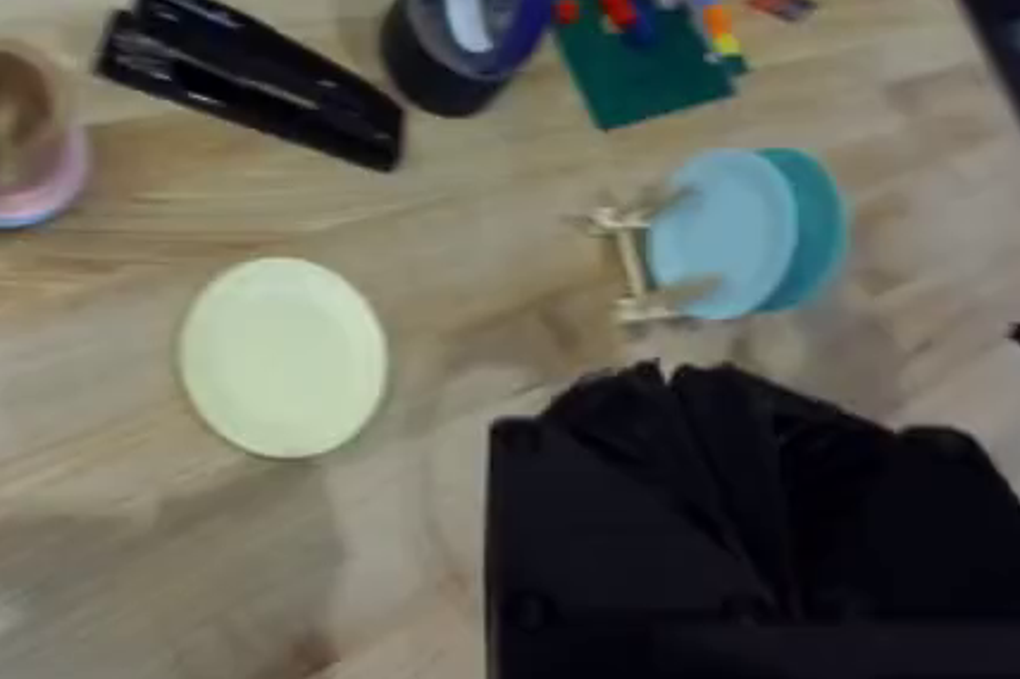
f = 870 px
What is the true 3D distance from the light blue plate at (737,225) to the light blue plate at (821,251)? Approx. 5.9 centimetres
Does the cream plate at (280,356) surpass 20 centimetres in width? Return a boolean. False
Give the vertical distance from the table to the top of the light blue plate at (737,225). Approx. 11.3 centimetres
